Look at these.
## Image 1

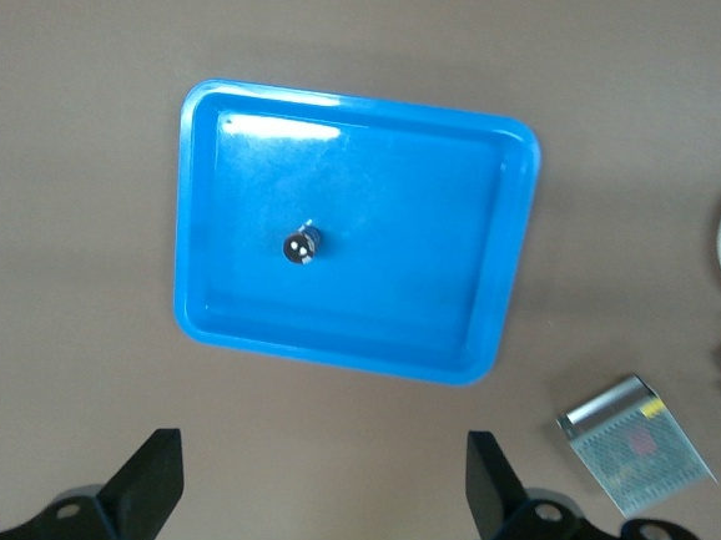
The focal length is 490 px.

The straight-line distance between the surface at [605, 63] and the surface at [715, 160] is one hundred forty millimetres.
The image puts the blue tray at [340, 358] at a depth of five hundred four millimetres.
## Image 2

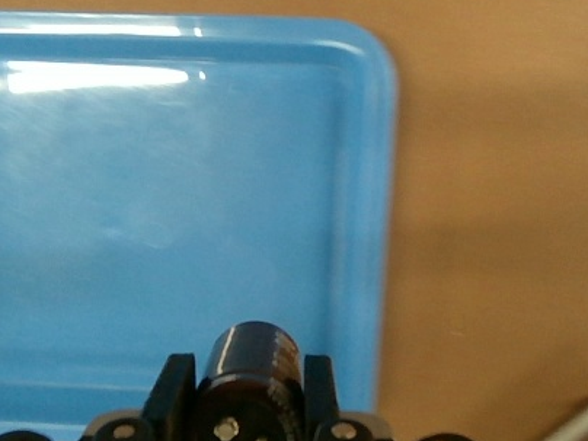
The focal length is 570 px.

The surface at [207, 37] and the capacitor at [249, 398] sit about two hundred twenty-six millimetres from each other.
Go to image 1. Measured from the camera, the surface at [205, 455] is five hundred seventy-six millimetres away.
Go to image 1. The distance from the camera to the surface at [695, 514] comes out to five hundred fifty millimetres.
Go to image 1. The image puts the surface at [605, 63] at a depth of four hundred forty-one millimetres.
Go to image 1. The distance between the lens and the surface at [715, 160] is four hundred fifty-five millimetres.
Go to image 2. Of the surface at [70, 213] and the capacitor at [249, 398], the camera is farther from the surface at [70, 213].
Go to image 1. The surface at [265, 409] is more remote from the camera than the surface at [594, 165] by ninety-one millimetres.
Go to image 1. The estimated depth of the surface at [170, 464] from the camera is one hundred forty-two millimetres.
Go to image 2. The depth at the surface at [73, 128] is three hundred forty-two millimetres.
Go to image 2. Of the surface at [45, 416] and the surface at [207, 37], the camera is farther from the surface at [45, 416].
